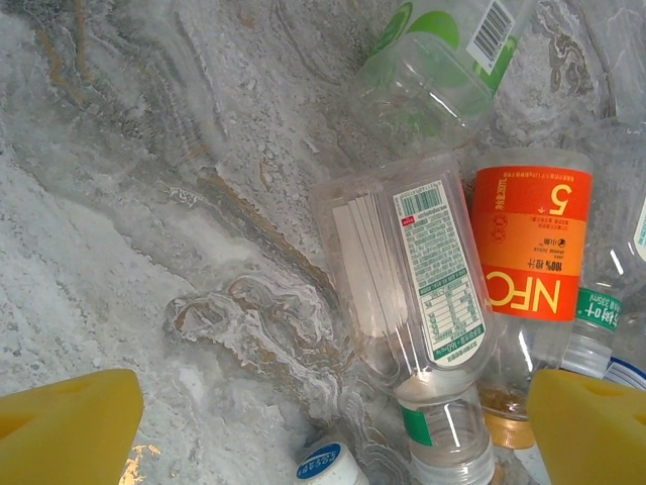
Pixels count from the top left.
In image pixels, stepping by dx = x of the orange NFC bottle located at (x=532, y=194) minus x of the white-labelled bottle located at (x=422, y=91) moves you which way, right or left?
Right.

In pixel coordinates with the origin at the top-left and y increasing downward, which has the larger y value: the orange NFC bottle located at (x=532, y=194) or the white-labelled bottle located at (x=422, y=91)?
The orange NFC bottle.

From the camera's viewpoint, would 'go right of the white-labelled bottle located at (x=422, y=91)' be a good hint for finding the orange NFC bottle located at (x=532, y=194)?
Yes.

